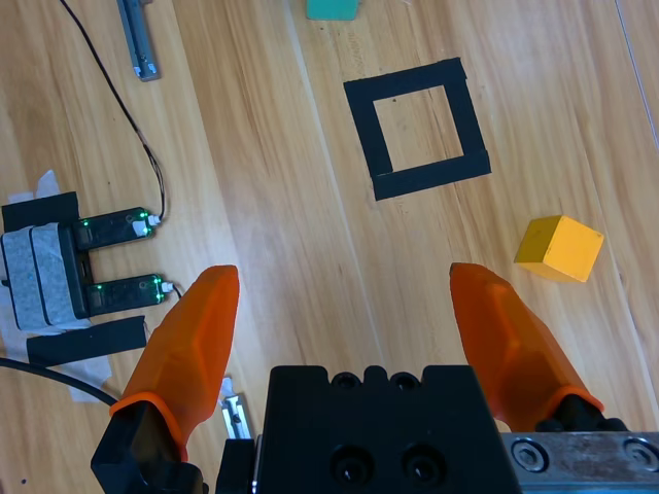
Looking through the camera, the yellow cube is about 30.0 centimetres away.
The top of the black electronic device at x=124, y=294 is 1.5 centimetres above the table.
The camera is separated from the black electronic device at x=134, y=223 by 30.3 centimetres.
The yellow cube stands 4.0 centimetres high.
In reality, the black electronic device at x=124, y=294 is 2.2 centimetres wide.
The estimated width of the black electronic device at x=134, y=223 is 2.4 centimetres.
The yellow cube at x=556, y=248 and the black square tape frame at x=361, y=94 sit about 19.5 centimetres from each other.
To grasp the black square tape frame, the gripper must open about 10.1 centimetres.
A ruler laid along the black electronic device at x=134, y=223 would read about 6.3 centimetres.
